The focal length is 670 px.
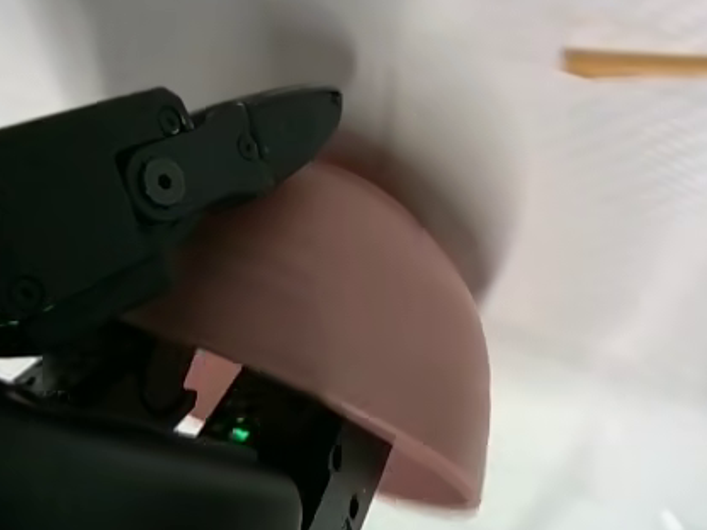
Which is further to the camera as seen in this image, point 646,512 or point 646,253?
point 646,512

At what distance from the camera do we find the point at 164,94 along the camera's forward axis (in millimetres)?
95

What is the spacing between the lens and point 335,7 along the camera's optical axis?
0.500 feet

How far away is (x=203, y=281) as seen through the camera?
0.371 feet

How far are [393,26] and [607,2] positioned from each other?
44 millimetres

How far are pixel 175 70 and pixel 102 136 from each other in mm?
105

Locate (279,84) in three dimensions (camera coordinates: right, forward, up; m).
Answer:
(-0.019, 0.174, 0.046)

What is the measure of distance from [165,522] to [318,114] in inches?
3.09

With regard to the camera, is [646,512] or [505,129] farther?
[646,512]

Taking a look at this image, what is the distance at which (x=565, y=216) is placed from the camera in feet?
0.566

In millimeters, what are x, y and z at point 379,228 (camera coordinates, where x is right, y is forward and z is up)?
(5, 133, 7)

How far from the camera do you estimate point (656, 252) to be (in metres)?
0.170

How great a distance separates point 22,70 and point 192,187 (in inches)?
5.78

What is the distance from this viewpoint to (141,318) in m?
0.108

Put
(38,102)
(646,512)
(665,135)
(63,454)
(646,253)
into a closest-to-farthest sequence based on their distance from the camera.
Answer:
1. (63,454)
2. (665,135)
3. (646,253)
4. (38,102)
5. (646,512)

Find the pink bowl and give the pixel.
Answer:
(333, 318)

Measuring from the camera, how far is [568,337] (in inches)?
8.14

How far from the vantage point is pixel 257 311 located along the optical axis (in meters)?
0.112
